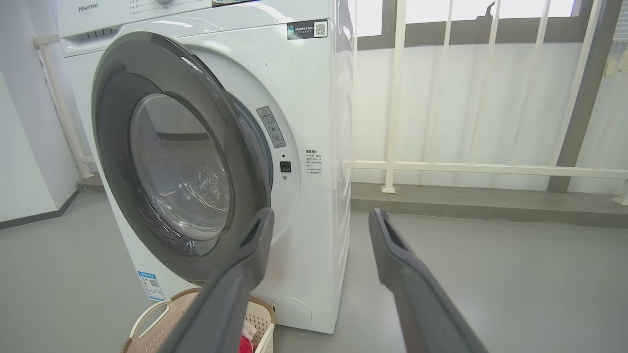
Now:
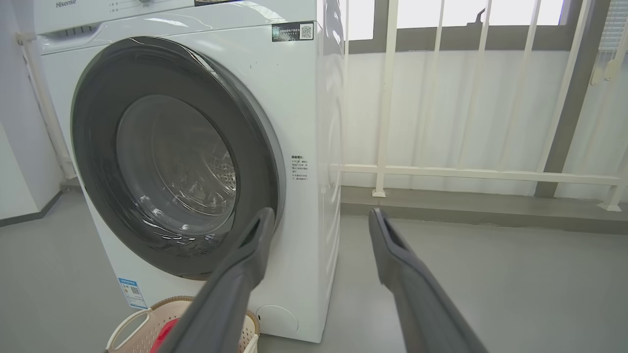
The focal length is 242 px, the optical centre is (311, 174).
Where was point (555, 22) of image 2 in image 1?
[567, 14]
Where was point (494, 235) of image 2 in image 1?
[506, 230]
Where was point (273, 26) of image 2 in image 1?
[288, 25]
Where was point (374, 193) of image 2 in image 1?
[383, 189]
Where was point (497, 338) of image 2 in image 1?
[509, 330]
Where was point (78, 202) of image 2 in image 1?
[95, 201]
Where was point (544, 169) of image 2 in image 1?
[557, 163]
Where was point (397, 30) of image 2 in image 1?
[406, 25]
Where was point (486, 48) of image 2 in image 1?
[497, 41]
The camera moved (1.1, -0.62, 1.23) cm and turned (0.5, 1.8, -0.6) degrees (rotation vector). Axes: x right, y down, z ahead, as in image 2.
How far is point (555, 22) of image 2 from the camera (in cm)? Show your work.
In image 1: (567, 14)
Lens distortion: too large to triangulate
Depth by eye ≈ 95.2 cm
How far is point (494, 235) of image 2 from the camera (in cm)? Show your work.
In image 1: (506, 230)
Lens distortion: small
With the camera's turn undone = (506, 230) rotated by (-0.5, -1.8, 0.6) degrees = (494, 233)
Shift in y = 233 − 235 = -2 px, too small to triangulate
Depth by eye ≈ 102.0 cm
